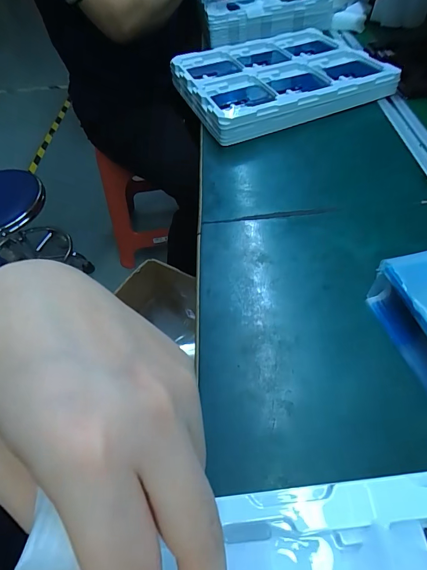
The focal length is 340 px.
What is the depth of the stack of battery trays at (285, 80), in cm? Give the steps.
Edges: (192, 110), (398, 68)
True size ≈ 38.5 cm
Apparent size = √((398 - 192)² + (110 - 68)²) = 210 px
Distance from the camera = focal length × true size / apparent size = 340 × 38.5 / 210 = 62.3 cm
